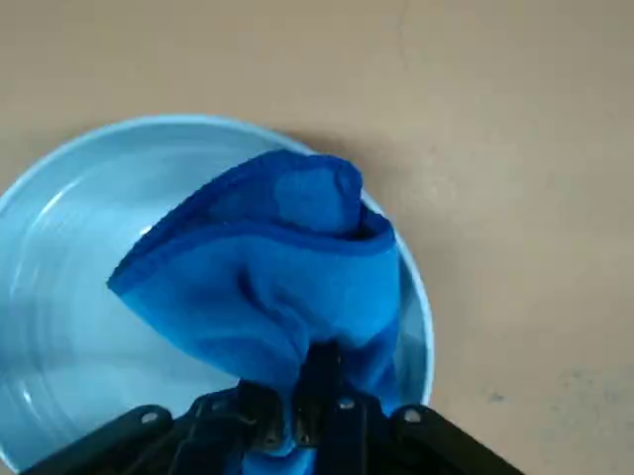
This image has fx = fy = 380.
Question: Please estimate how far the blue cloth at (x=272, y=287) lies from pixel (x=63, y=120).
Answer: 0.123m.

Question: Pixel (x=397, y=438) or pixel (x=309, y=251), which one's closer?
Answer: Pixel (x=397, y=438).

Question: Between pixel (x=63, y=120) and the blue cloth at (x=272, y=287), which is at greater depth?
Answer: Pixel (x=63, y=120).

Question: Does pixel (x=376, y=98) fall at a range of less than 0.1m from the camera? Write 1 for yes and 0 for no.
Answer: 0

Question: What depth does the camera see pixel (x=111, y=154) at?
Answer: 0.152m.

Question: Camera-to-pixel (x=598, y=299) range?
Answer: 0.175m.

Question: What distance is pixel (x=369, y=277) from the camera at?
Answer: 0.142m.

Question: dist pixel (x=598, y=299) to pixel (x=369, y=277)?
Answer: 0.116m.

